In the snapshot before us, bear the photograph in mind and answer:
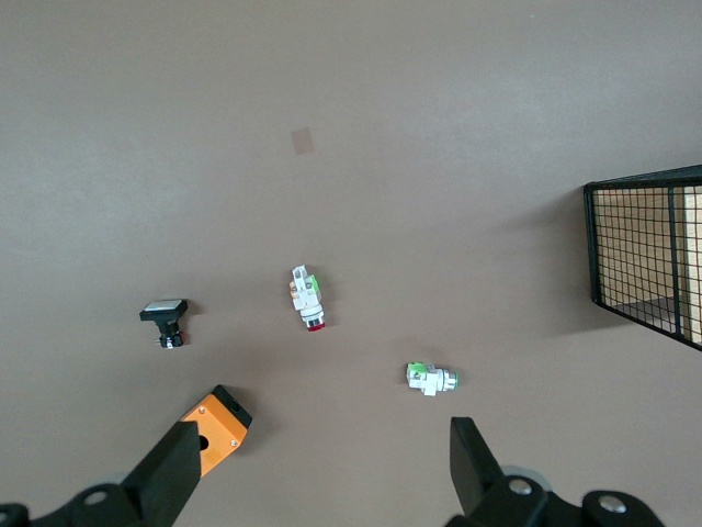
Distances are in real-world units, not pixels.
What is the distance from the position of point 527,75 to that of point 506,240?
20.1cm

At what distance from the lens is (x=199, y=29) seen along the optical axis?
505mm

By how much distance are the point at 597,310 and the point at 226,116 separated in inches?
21.13

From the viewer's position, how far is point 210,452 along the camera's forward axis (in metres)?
0.52

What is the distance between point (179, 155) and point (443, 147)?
330 millimetres

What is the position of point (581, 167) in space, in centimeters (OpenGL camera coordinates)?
(28.4, 12.6, -52.6)

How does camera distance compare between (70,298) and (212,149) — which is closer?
(212,149)

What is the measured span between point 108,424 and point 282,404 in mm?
251

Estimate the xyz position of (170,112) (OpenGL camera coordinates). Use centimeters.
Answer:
(-22.8, 19.3, -52.3)

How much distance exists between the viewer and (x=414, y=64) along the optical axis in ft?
1.67

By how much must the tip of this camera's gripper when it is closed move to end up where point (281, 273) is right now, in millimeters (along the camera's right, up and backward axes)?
(-85, 55, -392)

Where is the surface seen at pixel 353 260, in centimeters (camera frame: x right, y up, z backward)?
(-0.1, 1.0, -55.1)

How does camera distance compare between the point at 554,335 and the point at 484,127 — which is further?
the point at 554,335

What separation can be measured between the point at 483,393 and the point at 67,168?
0.62 metres

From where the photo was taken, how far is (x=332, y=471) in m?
0.60

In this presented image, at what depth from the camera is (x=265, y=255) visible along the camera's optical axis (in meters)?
0.55

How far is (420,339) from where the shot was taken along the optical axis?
56.8 centimetres

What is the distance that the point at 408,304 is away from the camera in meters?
0.56

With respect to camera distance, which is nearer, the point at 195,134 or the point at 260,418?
the point at 195,134

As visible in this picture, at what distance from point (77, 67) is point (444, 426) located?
0.66 m

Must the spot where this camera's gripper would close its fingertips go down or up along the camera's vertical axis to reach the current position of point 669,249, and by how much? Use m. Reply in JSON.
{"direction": "up", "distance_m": 0.080}

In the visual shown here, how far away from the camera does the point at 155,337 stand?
22.57 inches

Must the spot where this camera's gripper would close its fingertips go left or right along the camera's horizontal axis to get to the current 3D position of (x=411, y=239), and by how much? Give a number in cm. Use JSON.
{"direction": "right", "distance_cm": 8.4}

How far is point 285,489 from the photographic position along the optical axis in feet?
2.00

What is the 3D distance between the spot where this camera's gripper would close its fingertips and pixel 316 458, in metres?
0.48
